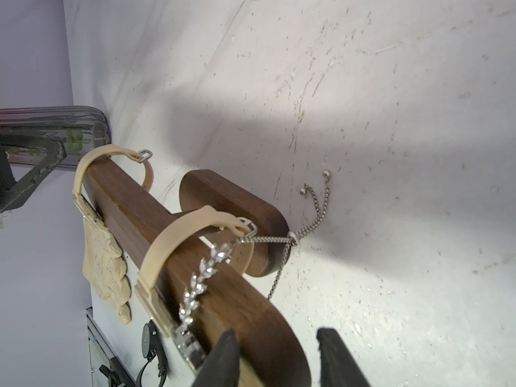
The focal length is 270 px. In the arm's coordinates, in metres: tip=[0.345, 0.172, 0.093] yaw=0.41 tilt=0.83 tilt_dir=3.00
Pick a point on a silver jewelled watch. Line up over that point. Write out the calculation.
Silver jewelled watch: pixel (195, 292)
Where the gripper would land: (277, 344)
Offset right in the picture ≈ -0.037 m
Offset up in the picture ≈ 0.010 m
Picture right, in the arm's axes = (cos(yaw), sin(yaw)) = (cos(0.41), sin(0.41)) = (0.917, 0.399)
Picture up, in the arm's axes = (-sin(yaw), cos(yaw)) = (-0.399, 0.917)
Move = offset right × picture right + offset up × picture up = -0.037 × (0.917, 0.399) + 0.010 × (-0.399, 0.917) = (-0.038, -0.006) m
New position = tip + move = (0.345, 0.172) + (-0.038, -0.006) = (0.307, 0.166) m
Distance to move = √((-0.038)² + (-0.006)²) = 0.038 m
Lined up already (within 0.02 m)? 0.038 ≥ 0.02, so no
